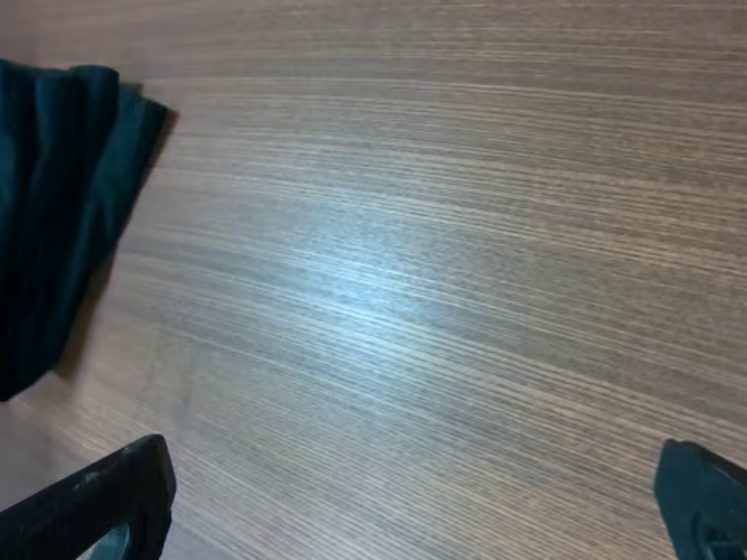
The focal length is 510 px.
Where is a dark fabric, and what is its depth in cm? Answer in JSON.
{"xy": [45, 133], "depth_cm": 37.8}
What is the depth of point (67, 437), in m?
0.352
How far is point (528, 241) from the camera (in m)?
0.244
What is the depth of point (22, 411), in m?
0.380
